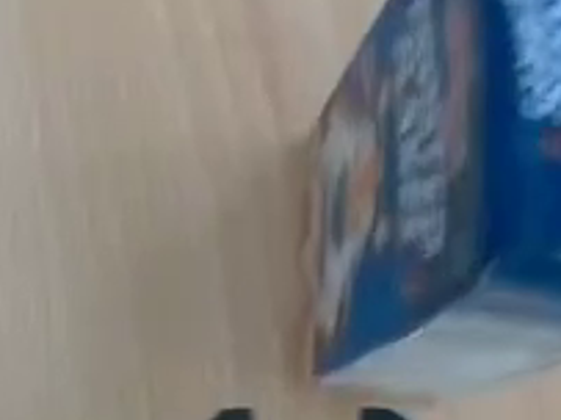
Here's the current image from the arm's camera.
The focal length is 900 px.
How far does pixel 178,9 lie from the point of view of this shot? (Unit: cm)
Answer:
26.8 centimetres
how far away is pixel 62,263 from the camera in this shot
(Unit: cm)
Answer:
23.8 centimetres
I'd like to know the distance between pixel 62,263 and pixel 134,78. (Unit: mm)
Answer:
58 millimetres
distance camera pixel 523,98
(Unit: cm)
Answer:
13.8 centimetres
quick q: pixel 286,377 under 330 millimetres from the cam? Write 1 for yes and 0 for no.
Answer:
1
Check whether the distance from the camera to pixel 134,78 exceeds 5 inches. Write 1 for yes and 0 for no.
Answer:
1
